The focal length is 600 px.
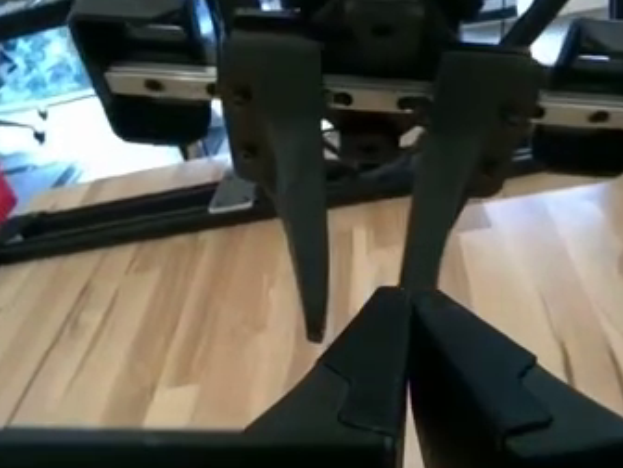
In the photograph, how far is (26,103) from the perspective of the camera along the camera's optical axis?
330.6 centimetres

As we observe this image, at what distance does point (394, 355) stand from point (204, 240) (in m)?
0.60

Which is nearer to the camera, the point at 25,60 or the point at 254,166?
the point at 254,166

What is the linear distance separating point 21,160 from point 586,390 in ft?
10.00

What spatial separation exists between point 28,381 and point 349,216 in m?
0.34

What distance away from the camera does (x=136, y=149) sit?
270.7cm

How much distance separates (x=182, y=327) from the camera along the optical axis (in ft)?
1.82

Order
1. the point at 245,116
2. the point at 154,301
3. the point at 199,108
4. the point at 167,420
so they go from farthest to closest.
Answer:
the point at 154,301 > the point at 167,420 > the point at 199,108 > the point at 245,116

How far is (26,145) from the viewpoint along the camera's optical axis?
3118mm

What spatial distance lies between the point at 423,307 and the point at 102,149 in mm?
2912

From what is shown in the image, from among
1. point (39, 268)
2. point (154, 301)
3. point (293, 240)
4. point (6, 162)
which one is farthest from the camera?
point (6, 162)

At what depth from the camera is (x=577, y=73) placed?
7.15 inches

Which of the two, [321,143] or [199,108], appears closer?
[321,143]

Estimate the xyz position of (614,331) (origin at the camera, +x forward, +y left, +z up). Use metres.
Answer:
(0.426, -0.219, -0.070)

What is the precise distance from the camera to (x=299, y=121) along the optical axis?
0.541 feet

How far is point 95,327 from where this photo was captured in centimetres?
58.9

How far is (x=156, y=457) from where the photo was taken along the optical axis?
3.6 centimetres

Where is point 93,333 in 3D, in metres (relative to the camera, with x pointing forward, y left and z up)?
(0.582, 0.207, -0.094)

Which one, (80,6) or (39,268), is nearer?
(80,6)

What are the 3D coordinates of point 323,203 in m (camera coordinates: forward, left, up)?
(0.157, -0.003, 0.008)

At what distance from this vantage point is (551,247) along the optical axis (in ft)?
1.68

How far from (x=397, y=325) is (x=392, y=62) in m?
0.11
